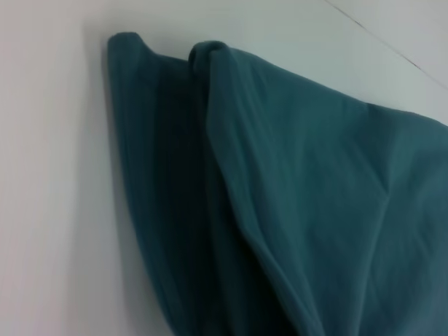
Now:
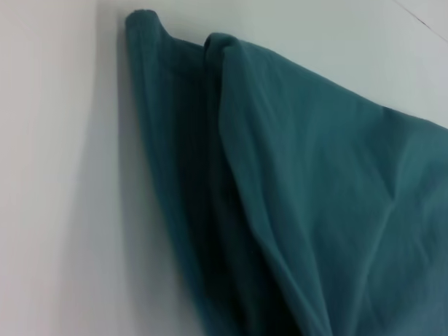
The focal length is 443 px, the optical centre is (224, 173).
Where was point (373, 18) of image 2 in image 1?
[365, 61]
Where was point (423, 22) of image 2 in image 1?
[416, 65]
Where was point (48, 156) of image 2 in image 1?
[12, 212]
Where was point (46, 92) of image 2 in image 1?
[13, 142]
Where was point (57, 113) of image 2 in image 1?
[25, 164]
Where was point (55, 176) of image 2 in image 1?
[19, 234]
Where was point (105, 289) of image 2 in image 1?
out of view
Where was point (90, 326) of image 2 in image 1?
out of view
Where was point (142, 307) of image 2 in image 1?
out of view
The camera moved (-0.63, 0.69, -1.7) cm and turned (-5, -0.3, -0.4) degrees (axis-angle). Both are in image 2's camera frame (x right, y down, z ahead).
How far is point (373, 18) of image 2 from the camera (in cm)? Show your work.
Same point in image 1: (365, 61)
Lens distortion: small
Corrected for the turn = (365, 61) rotated by (5, 0.3, 0.4) degrees = (372, 20)
Disparity in y = 20 - 18 = 2 px, too small to triangulate
Estimated depth: about 43.8 cm
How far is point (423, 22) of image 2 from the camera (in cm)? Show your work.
Same point in image 1: (416, 65)
Lens distortion: small
Corrected for the turn = (416, 65) rotated by (5, 0.3, 0.4) degrees = (425, 24)
Disparity in x = 425 - 423 = 2 px, too small to triangulate
Estimated depth: about 52.4 cm
